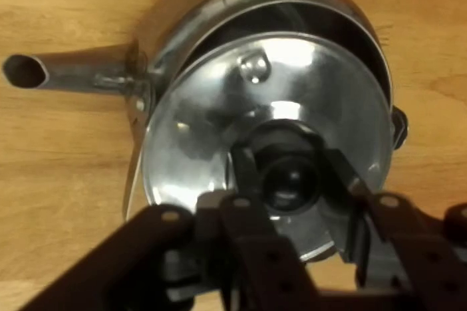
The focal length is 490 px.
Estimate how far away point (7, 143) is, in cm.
24.5
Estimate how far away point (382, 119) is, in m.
0.180
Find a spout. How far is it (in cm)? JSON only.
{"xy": [92, 70], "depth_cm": 20.7}
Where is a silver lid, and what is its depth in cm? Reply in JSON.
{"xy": [279, 75], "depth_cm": 16.7}
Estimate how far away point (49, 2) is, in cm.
22.5
